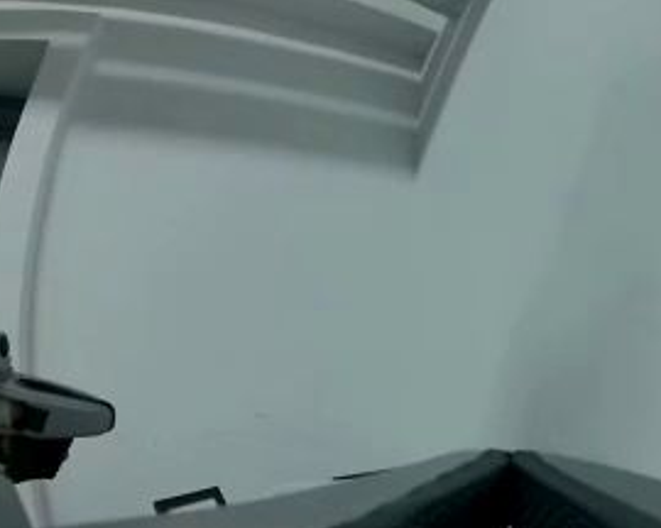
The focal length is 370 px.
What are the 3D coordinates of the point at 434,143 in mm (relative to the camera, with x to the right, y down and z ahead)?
(260, -331, 960)

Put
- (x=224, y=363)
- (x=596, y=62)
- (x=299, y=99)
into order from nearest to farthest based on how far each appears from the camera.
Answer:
(x=596, y=62)
(x=224, y=363)
(x=299, y=99)

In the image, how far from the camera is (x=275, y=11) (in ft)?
3.47

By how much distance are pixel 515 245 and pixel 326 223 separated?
1.799ft

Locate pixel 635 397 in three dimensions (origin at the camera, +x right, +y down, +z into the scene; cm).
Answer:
(34.0, 16.7, 31.6)

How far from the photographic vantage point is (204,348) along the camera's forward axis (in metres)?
0.92

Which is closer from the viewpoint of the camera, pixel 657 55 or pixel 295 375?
pixel 657 55

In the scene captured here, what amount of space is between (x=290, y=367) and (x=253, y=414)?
140mm

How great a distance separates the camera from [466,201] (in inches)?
29.90

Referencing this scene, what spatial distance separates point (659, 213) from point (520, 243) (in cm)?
27.0

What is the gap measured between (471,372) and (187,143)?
0.88 metres

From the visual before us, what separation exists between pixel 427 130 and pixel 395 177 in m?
0.16

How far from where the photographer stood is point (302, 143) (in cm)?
104.1

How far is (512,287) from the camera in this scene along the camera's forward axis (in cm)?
57.7

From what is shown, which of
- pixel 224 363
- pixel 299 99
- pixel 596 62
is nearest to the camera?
pixel 596 62

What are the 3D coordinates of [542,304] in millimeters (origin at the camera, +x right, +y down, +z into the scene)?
(314, 64, 498)

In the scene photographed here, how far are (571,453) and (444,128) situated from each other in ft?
2.67

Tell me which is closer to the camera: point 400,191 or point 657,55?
point 657,55

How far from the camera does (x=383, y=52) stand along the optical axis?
1.12m

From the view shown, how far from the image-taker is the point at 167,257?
94.3 cm

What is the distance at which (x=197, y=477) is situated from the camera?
869 mm

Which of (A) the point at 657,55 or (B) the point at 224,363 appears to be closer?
(A) the point at 657,55

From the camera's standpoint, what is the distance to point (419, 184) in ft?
3.38
